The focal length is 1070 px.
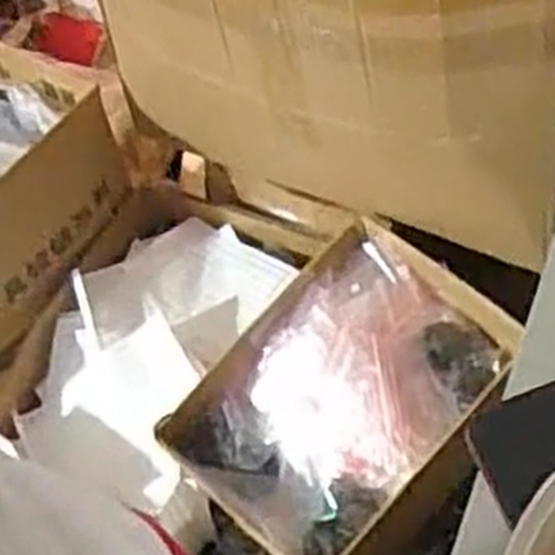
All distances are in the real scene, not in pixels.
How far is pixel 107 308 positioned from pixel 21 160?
0.701 feet

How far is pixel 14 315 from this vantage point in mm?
1246

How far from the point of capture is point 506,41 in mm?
858

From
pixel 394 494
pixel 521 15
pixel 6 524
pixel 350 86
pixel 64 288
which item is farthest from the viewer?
pixel 64 288

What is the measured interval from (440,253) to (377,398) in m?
0.187

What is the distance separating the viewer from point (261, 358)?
3.695ft

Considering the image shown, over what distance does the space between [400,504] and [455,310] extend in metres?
0.225

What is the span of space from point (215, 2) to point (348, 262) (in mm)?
335

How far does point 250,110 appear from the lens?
3.592 ft

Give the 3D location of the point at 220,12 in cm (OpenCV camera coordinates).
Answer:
(-5.2, -24.1, 96.2)

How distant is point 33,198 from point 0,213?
38mm

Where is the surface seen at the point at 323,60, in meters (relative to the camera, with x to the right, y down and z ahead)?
(0.040, -0.188, 0.913)

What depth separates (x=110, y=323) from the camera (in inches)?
49.36

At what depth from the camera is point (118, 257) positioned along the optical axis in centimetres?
135.3

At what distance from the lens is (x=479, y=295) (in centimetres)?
111.4

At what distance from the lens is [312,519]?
3.440 ft

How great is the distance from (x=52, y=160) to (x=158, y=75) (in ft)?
0.507

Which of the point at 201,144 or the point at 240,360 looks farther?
the point at 201,144

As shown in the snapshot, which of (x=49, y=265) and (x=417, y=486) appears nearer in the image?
(x=417, y=486)

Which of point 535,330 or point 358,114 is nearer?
point 535,330

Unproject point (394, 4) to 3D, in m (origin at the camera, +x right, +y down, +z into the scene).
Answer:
(0.091, -0.213, 0.817)

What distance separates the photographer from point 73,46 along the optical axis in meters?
1.960

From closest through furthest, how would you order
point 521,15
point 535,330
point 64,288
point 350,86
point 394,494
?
point 535,330, point 521,15, point 350,86, point 394,494, point 64,288
